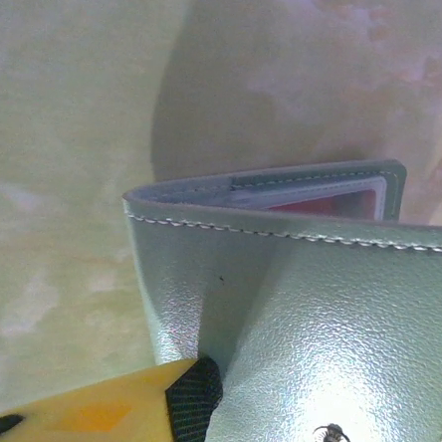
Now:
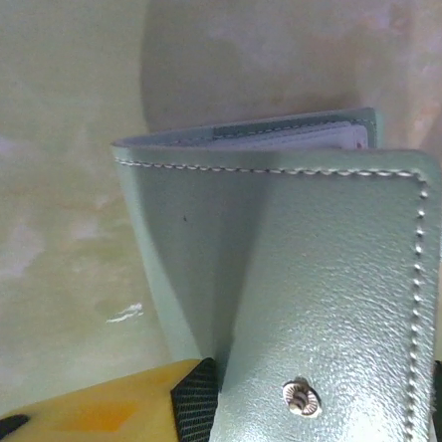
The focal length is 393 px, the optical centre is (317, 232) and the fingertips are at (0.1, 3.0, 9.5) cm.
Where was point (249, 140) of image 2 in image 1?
[269, 191]
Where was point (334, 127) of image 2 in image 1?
[358, 179]
